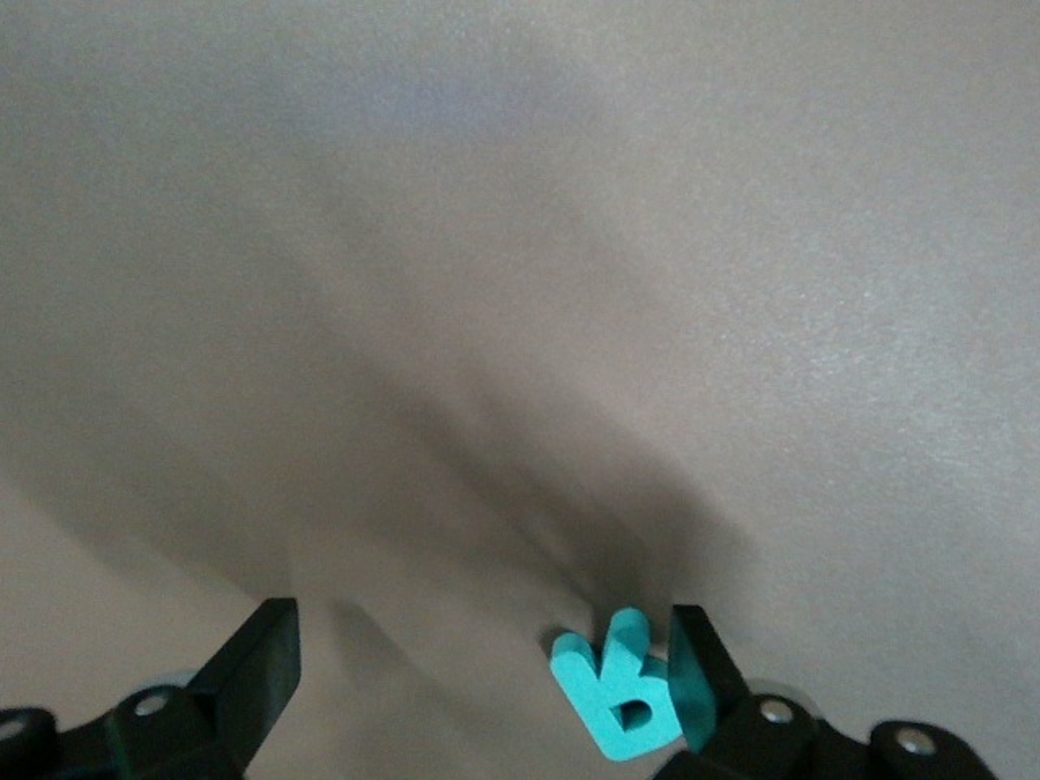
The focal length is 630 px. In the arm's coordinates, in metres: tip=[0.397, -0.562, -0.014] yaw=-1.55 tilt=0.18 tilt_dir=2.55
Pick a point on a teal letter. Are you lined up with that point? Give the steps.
Teal letter: pixel (619, 688)
Where the gripper would land: (485, 634)
Offset right in the image ≈ 0.035 m
Offset up in the image ≈ -0.004 m
Image right, in the arm's axes = (cos(yaw), sin(yaw)) = (cos(-1.55), sin(-1.55)) = (0.021, -1.000)
Image up, in the arm's axes = (-sin(yaw), cos(yaw)) = (1.000, 0.021)
Move = offset right · image right + offset up · image up = 0.035 · (0.021, -1.000) + (-0.004) · (1.000, 0.021) = (-0.003, -0.035) m
Goal = tip + move = (0.397, -0.562) + (-0.003, -0.035) = (0.394, -0.597) m
Length of the move = √((-0.003)² + (-0.035)²) = 0.035 m
Lined up (within 0.02 m)? 0.035 ≥ 0.02, so no
